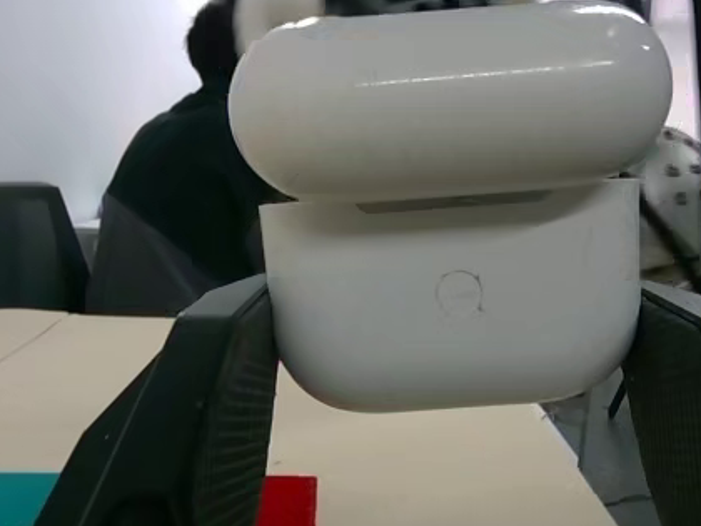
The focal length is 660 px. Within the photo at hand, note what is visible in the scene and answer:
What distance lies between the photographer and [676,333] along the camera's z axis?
0.08m

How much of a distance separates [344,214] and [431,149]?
0.02 metres

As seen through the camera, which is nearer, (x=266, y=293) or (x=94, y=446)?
(x=94, y=446)

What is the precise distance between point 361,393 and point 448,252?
23 mm

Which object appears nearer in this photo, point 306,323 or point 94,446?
point 94,446

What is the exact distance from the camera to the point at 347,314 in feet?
0.28

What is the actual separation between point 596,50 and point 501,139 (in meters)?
0.01

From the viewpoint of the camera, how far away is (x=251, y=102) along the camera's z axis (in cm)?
7.9

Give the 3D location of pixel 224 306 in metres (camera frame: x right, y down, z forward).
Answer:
(-0.016, 0.006, 0.087)

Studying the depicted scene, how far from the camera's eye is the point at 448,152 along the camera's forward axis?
75 mm

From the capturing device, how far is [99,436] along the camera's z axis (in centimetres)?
6.8

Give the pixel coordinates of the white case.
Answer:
(453, 229)

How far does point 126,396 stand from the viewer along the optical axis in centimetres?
7.1

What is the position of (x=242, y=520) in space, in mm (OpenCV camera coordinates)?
(-12, 30, 77)

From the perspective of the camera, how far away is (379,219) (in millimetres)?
85

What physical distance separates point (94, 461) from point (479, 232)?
0.05 m

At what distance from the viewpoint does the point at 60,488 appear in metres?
0.07
